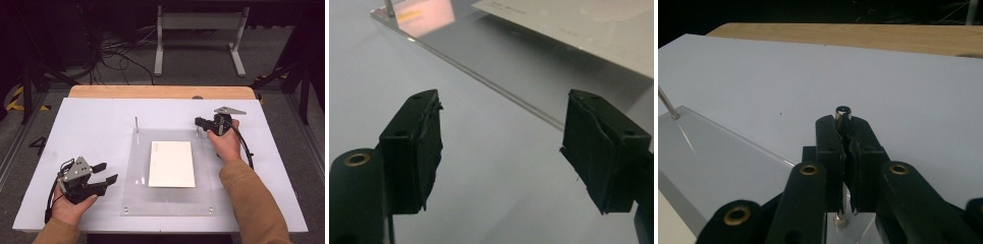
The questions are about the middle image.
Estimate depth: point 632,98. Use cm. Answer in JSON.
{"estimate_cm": 21.2}
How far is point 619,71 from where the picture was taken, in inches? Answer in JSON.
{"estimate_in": 9.1}
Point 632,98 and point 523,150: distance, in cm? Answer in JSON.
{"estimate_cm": 10.4}
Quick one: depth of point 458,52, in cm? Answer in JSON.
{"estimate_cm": 23.0}
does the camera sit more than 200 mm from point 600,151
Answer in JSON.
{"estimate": false}
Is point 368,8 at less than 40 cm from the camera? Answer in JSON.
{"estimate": true}
